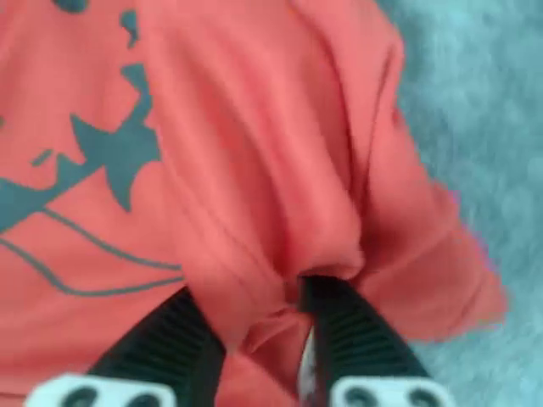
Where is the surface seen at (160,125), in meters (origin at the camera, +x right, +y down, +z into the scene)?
(-0.036, -0.024, 0.115)

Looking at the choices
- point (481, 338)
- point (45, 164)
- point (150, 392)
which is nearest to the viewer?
point (150, 392)

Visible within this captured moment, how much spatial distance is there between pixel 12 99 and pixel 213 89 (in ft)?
0.19

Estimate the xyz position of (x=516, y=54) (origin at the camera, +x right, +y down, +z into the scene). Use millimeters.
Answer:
(74, -47, 120)

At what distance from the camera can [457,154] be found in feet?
0.43

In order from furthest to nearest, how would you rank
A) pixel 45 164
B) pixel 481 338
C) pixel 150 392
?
pixel 481 338
pixel 45 164
pixel 150 392

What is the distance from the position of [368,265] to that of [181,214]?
0.06m

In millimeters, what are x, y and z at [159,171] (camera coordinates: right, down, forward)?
(-38, -10, 121)

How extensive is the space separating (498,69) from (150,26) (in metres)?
0.11

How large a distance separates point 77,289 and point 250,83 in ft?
0.30

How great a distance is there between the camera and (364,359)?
0.281ft

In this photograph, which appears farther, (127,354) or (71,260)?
(71,260)

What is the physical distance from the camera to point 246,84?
0.365ft

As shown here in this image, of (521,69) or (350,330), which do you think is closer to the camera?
(350,330)

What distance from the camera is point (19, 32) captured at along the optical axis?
0.10 metres

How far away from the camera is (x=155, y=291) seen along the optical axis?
13.6 centimetres

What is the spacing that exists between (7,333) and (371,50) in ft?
0.51

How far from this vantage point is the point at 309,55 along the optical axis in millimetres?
109

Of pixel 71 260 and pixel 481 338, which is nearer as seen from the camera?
pixel 71 260

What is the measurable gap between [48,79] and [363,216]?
10.4cm

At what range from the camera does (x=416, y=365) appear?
82mm

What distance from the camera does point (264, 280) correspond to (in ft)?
0.41

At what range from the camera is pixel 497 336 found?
0.535 ft
